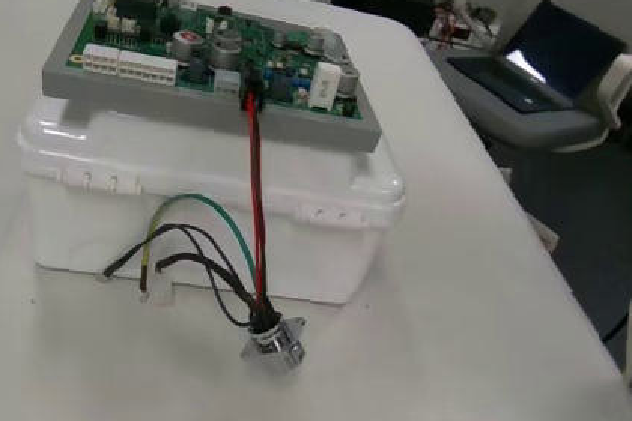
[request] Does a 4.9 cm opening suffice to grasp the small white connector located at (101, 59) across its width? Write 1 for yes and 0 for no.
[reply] 1
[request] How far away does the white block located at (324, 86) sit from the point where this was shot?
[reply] around 34.3 cm
